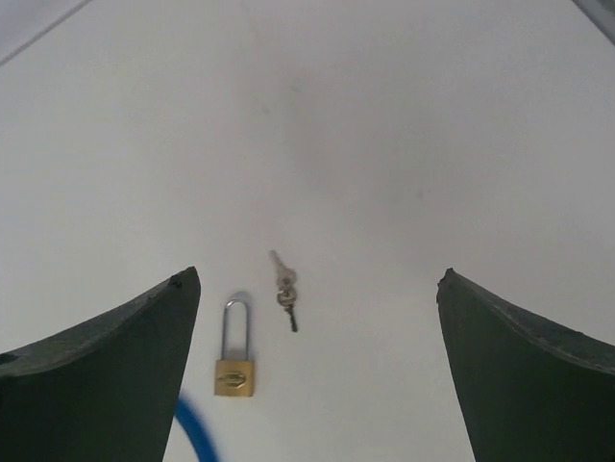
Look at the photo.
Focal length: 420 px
Operator: Locate the tabletop and estimate the distance from the camera (meters). (Use NOT_FOUND if it's out of view.)
Robot: (450, 144), 0.311 metres
Operator: Point to a brass padlock, then give the depth in meters. (Use NOT_FOUND if it's out of view.)
Robot: (235, 351), 0.325 metres
Operator: Along the viewing direction, how far away is the keys? Use a full sentence. (Use NOT_FOUND if it's out of view.)
Robot: The distance between the lens and the keys is 0.326 metres.
Operator: what is distance of point (227, 203) to the camera
Use a full sentence.
Robot: Point (227, 203) is at a depth of 0.362 metres.
